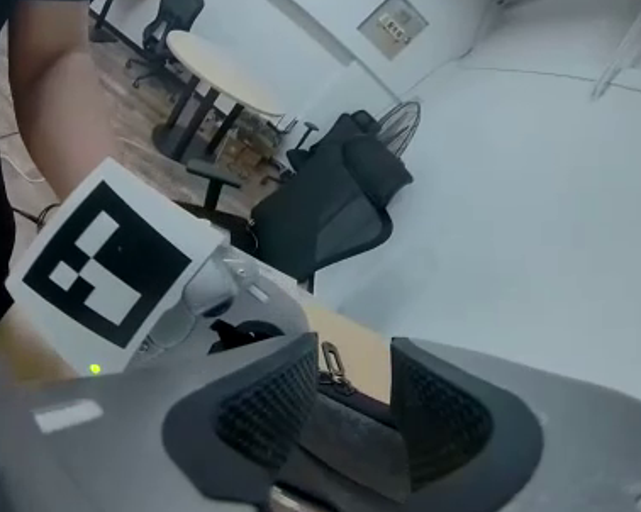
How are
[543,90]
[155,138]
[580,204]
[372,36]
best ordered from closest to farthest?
1. [580,204]
2. [543,90]
3. [155,138]
4. [372,36]

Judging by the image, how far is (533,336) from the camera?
572 millimetres

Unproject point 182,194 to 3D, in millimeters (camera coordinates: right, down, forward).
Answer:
(-860, -355, 1476)

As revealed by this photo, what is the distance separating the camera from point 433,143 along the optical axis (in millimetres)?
1476

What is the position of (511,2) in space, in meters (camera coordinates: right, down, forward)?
(1.617, -2.156, 1.165)

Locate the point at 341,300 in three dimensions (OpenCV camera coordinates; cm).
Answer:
(12.0, 26.4, 150.3)

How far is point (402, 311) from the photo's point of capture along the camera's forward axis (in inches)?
41.84

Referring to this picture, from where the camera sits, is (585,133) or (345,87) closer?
(585,133)

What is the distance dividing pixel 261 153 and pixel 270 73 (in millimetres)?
777

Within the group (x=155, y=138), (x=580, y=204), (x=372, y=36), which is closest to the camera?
(x=580, y=204)

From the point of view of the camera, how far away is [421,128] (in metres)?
1.714

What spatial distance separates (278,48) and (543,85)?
214.7cm

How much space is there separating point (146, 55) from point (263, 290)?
2858 mm

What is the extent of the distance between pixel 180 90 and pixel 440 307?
2710 mm

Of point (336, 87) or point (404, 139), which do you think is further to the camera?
point (336, 87)

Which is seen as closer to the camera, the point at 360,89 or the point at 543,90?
the point at 543,90

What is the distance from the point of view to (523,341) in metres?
0.592

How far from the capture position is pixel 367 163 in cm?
87.7

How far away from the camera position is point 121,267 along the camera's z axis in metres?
0.091

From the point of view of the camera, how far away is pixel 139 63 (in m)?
1.810

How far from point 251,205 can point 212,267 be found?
198.4 cm

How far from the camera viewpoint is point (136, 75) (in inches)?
68.29

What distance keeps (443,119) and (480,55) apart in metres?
0.800
